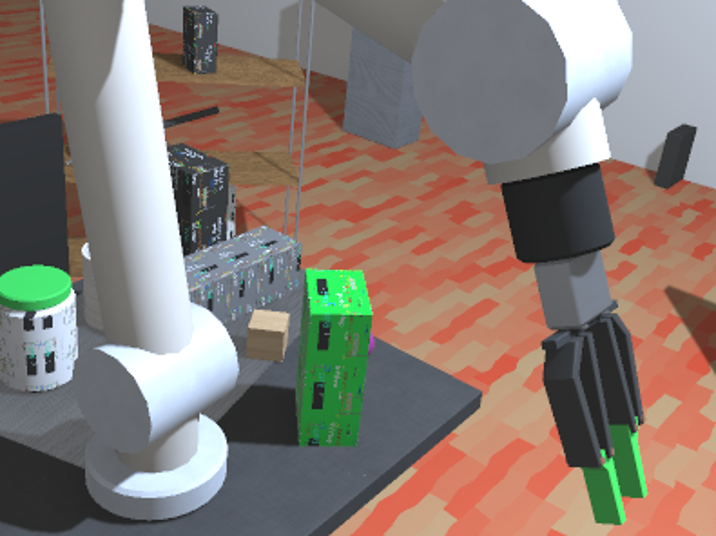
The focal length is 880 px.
[request] Range to the box @ [332, 357]? No need to be exact. Use a full sentence.
[reply] From where the picture was taken, the box @ [332, 357] is about 90 centimetres away.
[request] Between the box @ [332, 357] and the jar @ [35, 328], how far is it? No need to be exact. Use a full sentence.
[reply] distance from the jar @ [35, 328] to the box @ [332, 357] is roughly 32 centimetres
[request] Is it the point at [455, 239] or the cube @ [267, 335] that's farther from the camera? Use a full sentence.
[reply] Ranking the point at [455, 239] and the cube @ [267, 335] by depth, the farther comes out as the point at [455, 239].
[request] Check: the jar @ [35, 328] nearer than 60 centimetres to camera?
[reply] No.
